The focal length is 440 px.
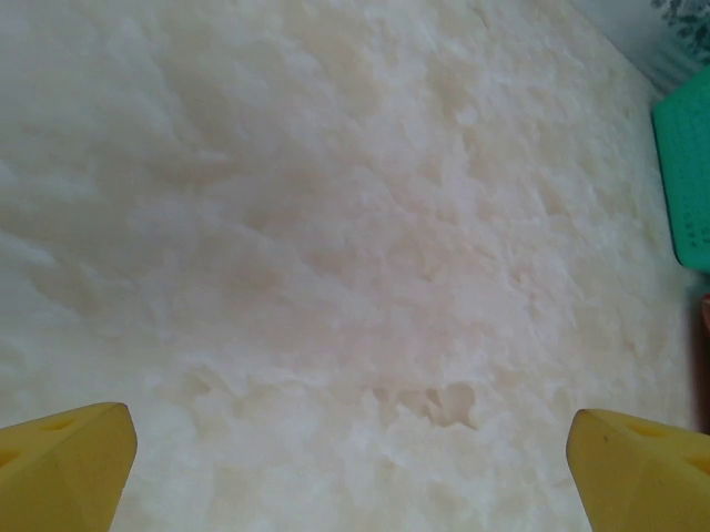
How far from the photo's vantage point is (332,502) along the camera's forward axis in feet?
0.675

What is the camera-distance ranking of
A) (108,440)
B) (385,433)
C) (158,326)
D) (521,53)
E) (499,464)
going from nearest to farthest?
(108,440), (158,326), (385,433), (499,464), (521,53)

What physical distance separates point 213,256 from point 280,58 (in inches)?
4.83

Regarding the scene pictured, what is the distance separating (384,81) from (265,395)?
20.7 cm

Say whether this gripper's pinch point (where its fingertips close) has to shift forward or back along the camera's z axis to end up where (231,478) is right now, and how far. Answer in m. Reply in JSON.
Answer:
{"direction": "forward", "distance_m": 0.091}

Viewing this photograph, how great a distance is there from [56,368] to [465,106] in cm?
29.8

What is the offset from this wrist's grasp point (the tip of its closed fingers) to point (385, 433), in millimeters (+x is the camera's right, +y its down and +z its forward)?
(19, 52, 135)

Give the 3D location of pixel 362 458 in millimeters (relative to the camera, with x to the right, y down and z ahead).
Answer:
(7, 95, 219)

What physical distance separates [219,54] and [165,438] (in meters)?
0.185

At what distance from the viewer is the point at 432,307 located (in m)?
0.264

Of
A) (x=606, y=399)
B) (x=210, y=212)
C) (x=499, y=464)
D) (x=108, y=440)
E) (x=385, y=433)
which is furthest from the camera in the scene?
(x=606, y=399)

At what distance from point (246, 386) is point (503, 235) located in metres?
0.211

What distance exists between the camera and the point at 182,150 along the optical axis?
0.203m

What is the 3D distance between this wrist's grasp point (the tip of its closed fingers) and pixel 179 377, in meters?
0.114

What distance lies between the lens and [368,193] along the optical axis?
25.6 cm

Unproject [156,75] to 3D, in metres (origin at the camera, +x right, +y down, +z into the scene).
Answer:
(-0.090, -0.091, 0.204)

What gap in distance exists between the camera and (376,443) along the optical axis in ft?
0.737

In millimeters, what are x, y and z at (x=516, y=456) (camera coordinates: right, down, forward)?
(107, 118, 275)

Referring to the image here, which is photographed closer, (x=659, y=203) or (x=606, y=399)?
(x=606, y=399)

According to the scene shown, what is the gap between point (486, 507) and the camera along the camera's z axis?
0.254 meters

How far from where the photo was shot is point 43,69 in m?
0.179

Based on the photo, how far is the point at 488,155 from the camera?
0.324m

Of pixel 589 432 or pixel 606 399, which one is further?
pixel 606 399

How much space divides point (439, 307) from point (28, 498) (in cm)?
22.7

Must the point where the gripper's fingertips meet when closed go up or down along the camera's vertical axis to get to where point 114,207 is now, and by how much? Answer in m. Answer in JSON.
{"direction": "up", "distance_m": 0.060}

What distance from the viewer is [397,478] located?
0.227m

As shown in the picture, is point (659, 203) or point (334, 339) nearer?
point (334, 339)
